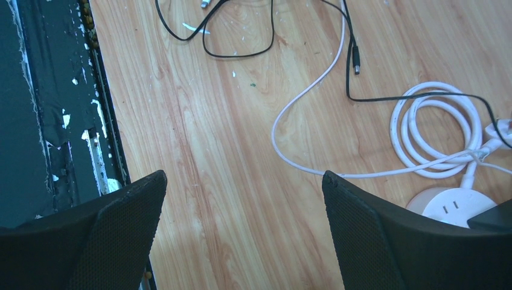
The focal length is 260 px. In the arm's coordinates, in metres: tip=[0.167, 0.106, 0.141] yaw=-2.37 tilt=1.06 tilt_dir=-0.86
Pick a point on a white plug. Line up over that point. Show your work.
White plug: at (450, 205)
Where the gripper would land: (234, 184)
Error right in the picture ~ 0.219 m
Error up in the picture ~ -0.020 m
Picture right, in the arm's axes = (cos(yaw), sin(yaw)) = (cos(-2.37), sin(-2.37)) = (-0.717, -0.697)
Picture up, in the arm's axes = (-sin(yaw), cos(yaw)) = (0.697, -0.717)
Move = error right * picture right + error up * picture up = 0.219 * (-0.717, -0.697) + (-0.020) * (0.697, -0.717) = (-0.171, -0.138) m
New position = tip + move = (0.167, 0.106) + (-0.171, -0.138) = (-0.004, -0.032) m
Length of the move = sqrt((-0.171)**2 + (-0.138)**2) = 0.220 m
Lined up before the move (within 0.02 m)? 0.220 >= 0.02, so no
